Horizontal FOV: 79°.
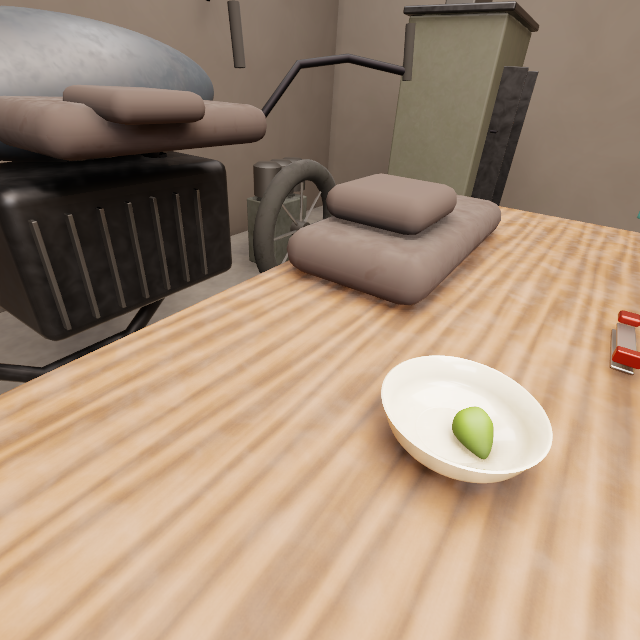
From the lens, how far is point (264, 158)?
3.234 m

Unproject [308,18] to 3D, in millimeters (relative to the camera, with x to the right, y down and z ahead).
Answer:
(-93, -2437, 3119)

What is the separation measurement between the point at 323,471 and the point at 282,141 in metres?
3.431

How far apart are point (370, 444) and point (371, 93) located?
12.482 ft

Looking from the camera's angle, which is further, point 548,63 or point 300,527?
point 548,63

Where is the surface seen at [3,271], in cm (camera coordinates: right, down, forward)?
(-83.2, -12.7, 101.4)

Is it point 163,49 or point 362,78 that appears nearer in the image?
point 163,49

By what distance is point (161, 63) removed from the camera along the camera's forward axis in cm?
120.5

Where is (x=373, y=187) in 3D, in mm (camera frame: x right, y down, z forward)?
(106, -264, 768)

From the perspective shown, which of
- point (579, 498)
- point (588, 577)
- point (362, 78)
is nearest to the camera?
point (588, 577)

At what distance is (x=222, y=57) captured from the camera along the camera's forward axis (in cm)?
259.3

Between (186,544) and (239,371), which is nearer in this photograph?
(186,544)

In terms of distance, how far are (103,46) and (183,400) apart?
3.722 ft

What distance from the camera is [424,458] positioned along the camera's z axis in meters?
0.357

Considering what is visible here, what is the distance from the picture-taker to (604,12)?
8.145 feet

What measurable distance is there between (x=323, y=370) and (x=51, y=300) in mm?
864

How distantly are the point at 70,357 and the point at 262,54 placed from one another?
2.661m

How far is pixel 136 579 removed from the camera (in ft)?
0.955

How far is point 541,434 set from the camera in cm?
38.4

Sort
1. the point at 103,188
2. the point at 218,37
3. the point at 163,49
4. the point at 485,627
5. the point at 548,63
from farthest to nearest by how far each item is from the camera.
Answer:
the point at 548,63 > the point at 218,37 > the point at 163,49 > the point at 103,188 > the point at 485,627

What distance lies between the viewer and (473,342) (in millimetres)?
599

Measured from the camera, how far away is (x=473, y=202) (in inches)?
39.65

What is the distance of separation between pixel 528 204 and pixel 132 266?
3.117 m
